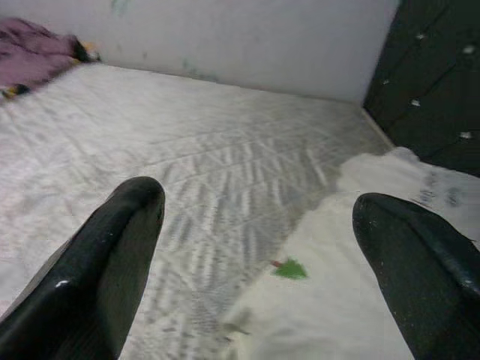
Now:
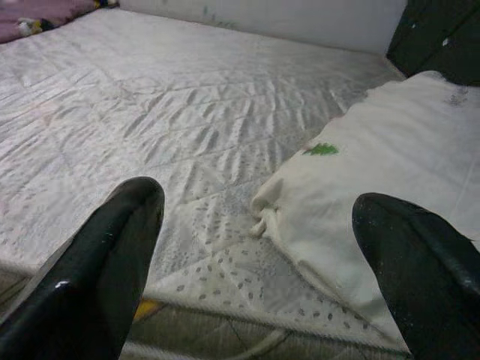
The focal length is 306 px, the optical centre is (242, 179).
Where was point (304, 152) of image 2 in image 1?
[272, 270]
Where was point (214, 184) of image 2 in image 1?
[183, 293]
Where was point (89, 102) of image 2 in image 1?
[58, 188]
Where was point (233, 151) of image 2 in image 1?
[206, 245]
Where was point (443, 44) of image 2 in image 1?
[414, 104]
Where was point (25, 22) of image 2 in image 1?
[1, 91]
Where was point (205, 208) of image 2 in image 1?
[173, 328]
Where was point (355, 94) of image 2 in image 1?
[332, 153]
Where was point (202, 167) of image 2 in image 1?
[173, 270]
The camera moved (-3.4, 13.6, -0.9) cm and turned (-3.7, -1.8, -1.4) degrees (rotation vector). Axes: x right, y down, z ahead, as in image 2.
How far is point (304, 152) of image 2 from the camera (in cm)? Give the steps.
In image 1: (272, 270)
Lens distortion: small
With the camera's turn undone = (272, 270) rotated by (3.7, 1.8, 1.4) degrees = (279, 250)
Shift in y = 250 − 152 = 98 px
Pixels from centre = 250 − 179 = 71 px
Depth = (focal length × move down − pixels from centre × move ahead) ÷ shift = (306 × 13.6 − 71 × (-0.9)) ÷ 98 = (4161.6 − (-63.9)) ÷ 98 = 4225.5 ÷ 98 = 43.1 cm
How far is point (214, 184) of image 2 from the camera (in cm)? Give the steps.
In image 1: (183, 293)
Lens distortion: small
With the camera's turn undone = (183, 293) rotated by (3.7, 1.8, 1.4) degrees = (192, 269)
Shift in y = 269 − 184 = 85 px
Pixels from centre = 269 − 179 = 90 px
Depth = (focal length × move down − pixels from centre × move ahead) ÷ shift = (306 × 13.6 − 90 × (-0.9)) ÷ 85 = (4161.6 − (-81)) ÷ 85 = 4242.6 ÷ 85 = 49.9 cm
